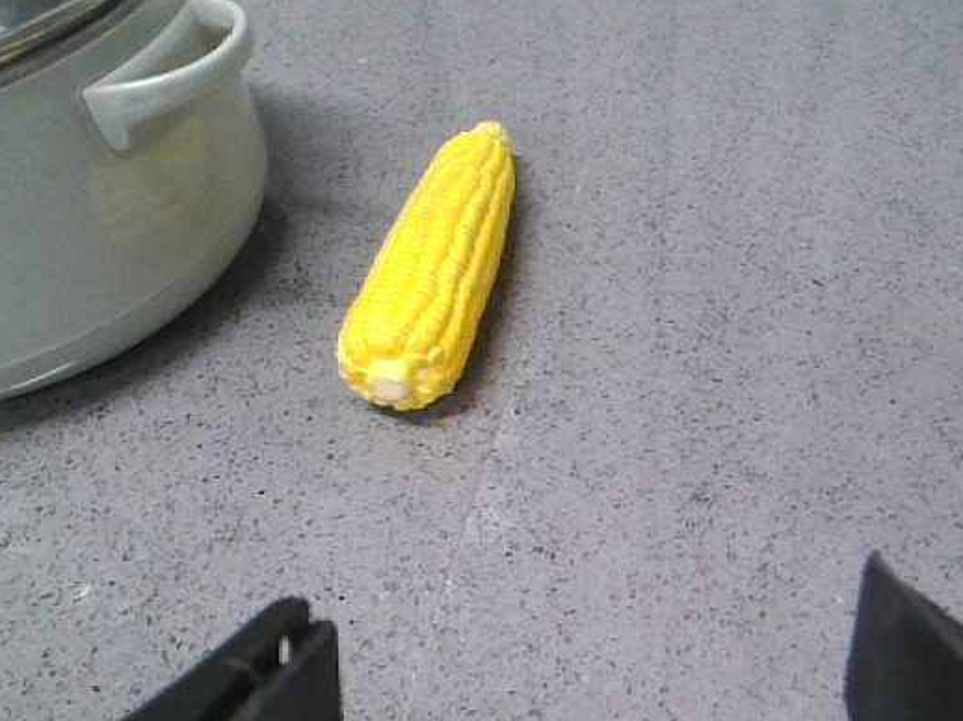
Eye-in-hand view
> How much space is there between your fingertips and the corn?
1. 12.9 centimeters
2. 24.3 centimeters
2. 24.3 centimeters
> fingertips to the pot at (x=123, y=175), full move in tool frame pls
1. left: 16.9 centimeters; up: 3.1 centimeters; forward: 24.8 centimeters
2. right: 16.9 centimeters; up: 3.1 centimeters; forward: 24.8 centimeters
3. right: 16.9 centimeters; down: 3.1 centimeters; forward: 24.8 centimeters
4. left: 16.9 centimeters; down: 3.1 centimeters; forward: 24.8 centimeters
1. left: 16.9 centimeters; up: 3.1 centimeters; forward: 24.8 centimeters
